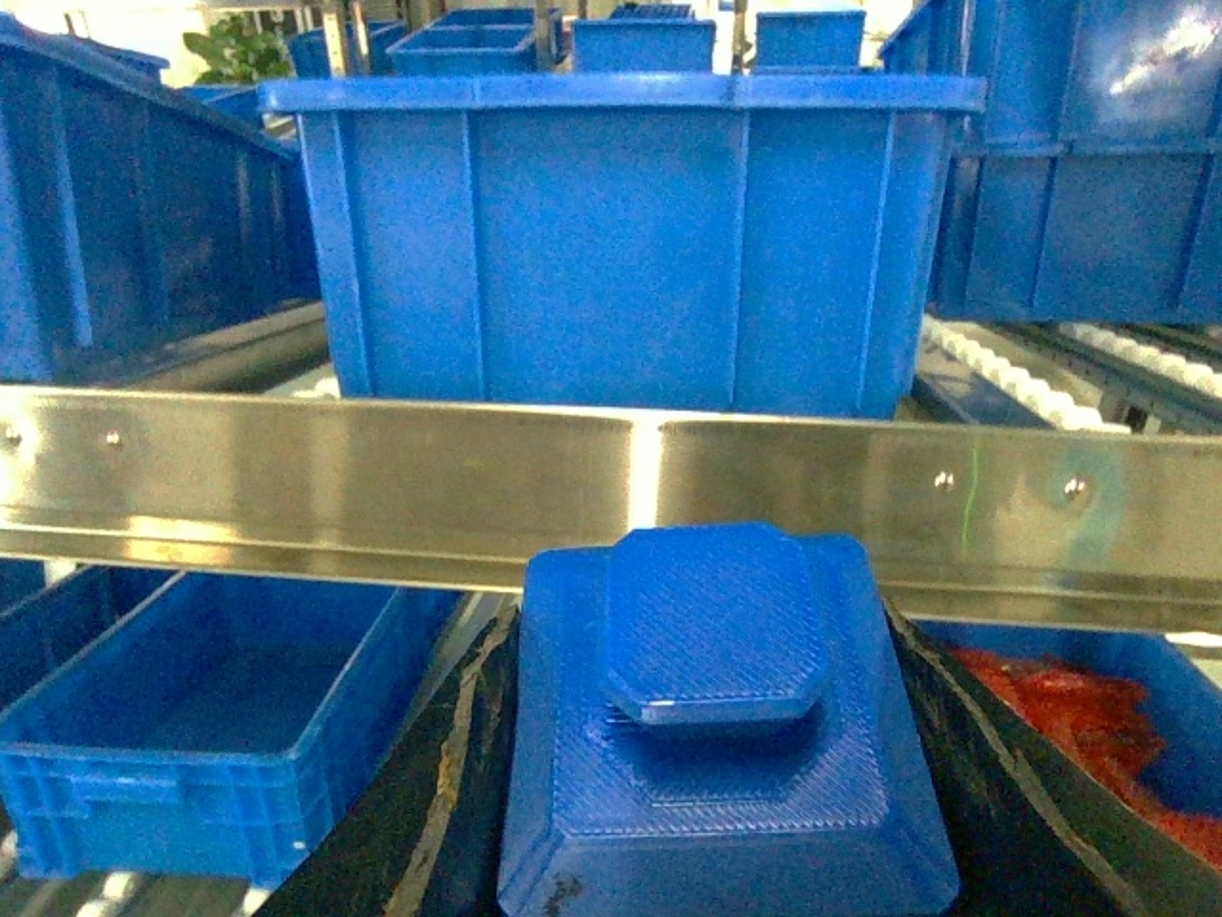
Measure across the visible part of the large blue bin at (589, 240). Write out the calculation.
Physical size: about 31.1 cm
Edges: (316, 235), (931, 247)
Apparent size = sqrt((931 - 316)^2 + (247 - 235)^2) = 615 px
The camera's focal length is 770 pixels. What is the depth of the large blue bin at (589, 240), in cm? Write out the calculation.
Depth = focal length * physical size / apparent size = 770 * 31.1 / 615 = 38.9 cm
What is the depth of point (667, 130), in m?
0.361
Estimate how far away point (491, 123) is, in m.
0.370
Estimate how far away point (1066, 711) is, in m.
0.872
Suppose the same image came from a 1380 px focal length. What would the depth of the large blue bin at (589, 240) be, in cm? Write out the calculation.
Depth = focal length * physical size / apparent size = 1380 * 31.1 / 615 = 69.8 cm
